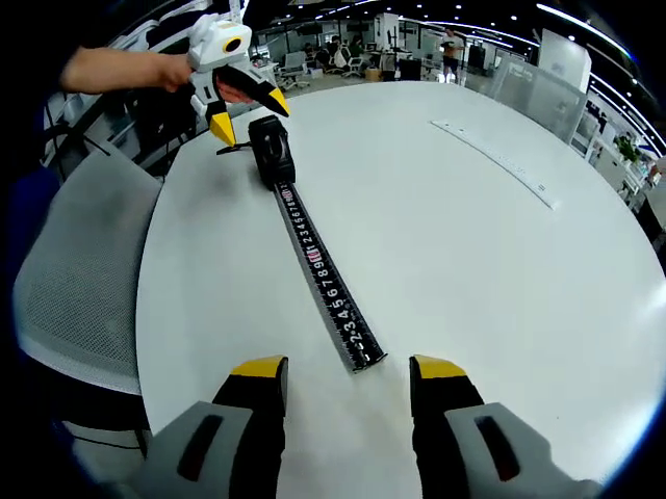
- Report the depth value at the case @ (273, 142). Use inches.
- 9.1 inches.
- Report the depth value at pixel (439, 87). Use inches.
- 23.9 inches.
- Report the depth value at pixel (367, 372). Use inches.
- 5.7 inches.
